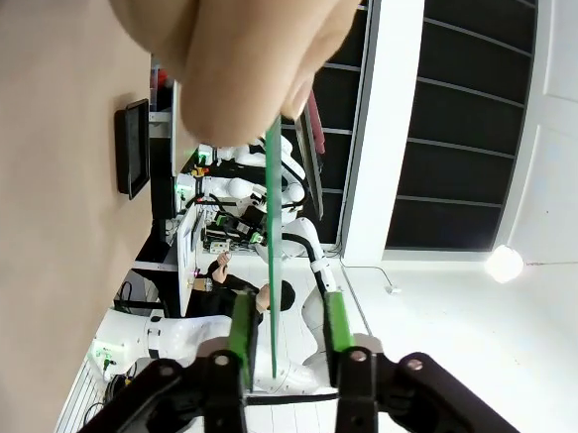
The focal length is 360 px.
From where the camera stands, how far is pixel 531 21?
4.098 m

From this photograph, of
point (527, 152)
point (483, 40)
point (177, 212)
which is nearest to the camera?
point (177, 212)

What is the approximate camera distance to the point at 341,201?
17.279 ft

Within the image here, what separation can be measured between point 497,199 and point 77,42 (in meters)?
6.279

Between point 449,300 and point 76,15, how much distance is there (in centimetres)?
512.4

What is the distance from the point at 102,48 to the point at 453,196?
18.463 ft

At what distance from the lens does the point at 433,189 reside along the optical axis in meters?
5.235

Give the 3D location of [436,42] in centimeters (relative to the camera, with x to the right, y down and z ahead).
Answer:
(203.2, -241.0, 427.2)

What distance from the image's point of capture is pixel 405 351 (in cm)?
371.2

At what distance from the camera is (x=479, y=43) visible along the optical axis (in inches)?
168.29

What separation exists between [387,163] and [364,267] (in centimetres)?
160.8

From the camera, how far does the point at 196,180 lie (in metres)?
1.932

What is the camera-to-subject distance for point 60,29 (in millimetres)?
350

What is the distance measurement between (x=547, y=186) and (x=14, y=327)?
5.779 metres

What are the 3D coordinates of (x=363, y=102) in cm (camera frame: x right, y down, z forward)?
(97.8, -150.5, 451.7)

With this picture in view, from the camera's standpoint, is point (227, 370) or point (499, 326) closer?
point (227, 370)

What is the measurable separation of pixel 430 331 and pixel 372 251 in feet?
5.421

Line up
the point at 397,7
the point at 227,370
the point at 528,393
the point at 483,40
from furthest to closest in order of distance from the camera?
the point at 483,40 > the point at 397,7 > the point at 528,393 > the point at 227,370

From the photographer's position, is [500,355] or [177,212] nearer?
[177,212]

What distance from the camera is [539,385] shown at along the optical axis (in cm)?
302.3

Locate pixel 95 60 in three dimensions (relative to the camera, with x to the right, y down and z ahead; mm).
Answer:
(-307, -246, 476)

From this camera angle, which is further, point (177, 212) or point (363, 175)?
point (363, 175)

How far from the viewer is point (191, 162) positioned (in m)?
2.234
